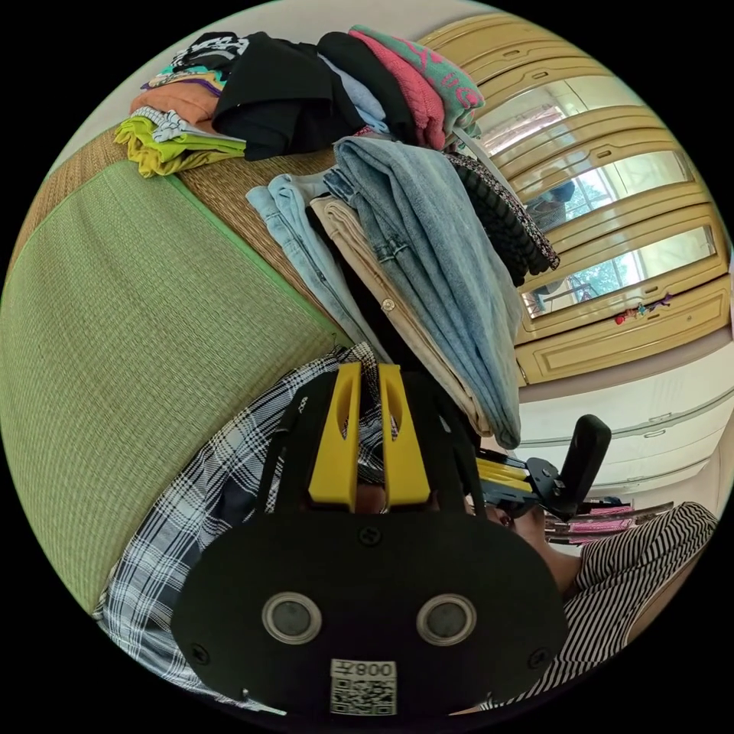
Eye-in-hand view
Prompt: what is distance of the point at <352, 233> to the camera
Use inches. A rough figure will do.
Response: 6 in

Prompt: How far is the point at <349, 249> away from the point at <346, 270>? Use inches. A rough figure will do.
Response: 1 in

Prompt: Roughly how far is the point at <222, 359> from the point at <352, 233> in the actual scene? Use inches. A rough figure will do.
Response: 6 in

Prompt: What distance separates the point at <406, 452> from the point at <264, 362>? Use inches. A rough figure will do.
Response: 5 in

